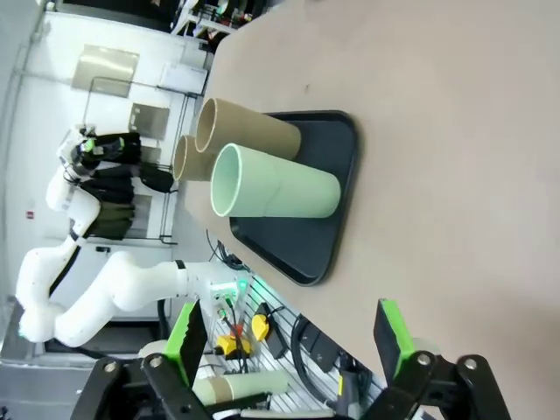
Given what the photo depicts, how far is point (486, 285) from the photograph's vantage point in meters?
0.252

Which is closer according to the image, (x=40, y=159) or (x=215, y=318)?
(x=215, y=318)

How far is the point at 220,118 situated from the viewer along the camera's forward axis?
1.398 ft

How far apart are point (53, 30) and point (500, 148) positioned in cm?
459.6

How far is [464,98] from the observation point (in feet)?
0.919

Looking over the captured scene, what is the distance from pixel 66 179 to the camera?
785 millimetres

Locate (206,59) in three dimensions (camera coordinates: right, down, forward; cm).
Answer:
(-101.9, -220.5, 393.6)

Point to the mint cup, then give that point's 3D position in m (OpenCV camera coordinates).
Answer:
(276,193), at (-0.005, -0.029, 0.367)

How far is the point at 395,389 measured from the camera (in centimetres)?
8.0

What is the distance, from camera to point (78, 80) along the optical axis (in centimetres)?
317.7

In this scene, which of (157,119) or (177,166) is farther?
(157,119)

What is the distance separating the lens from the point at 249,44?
74.1cm

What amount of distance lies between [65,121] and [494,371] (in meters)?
4.445

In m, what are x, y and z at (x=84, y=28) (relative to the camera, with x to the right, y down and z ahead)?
(-2.498, -2.431, 2.954)

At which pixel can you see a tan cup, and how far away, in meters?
[249, 131], 0.460 meters

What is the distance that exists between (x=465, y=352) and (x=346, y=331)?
0.172 meters

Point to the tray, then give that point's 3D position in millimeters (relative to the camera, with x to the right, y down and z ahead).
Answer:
(337, 175), at (80, -62, 441)

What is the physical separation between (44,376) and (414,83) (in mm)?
4087

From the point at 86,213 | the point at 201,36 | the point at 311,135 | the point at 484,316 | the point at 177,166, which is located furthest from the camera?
the point at 201,36

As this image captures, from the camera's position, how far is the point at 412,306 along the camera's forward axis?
322 mm
